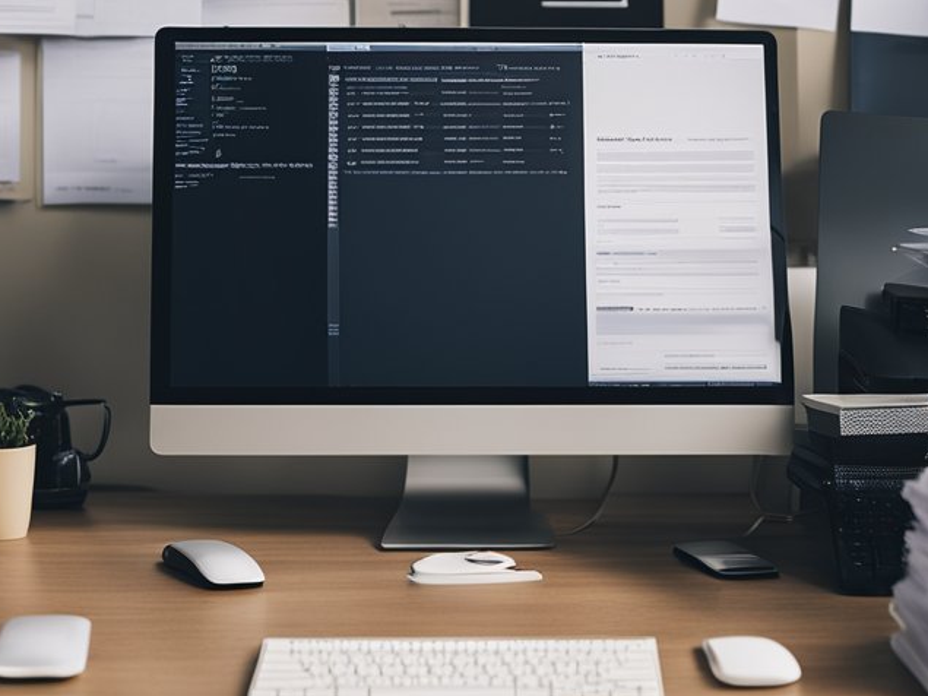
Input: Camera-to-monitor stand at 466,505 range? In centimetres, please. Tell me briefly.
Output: Approximately 169 cm.
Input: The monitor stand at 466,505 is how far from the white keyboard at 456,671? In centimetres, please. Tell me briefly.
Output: About 41 cm apart.
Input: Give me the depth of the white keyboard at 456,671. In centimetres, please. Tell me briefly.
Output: It's about 129 cm away.
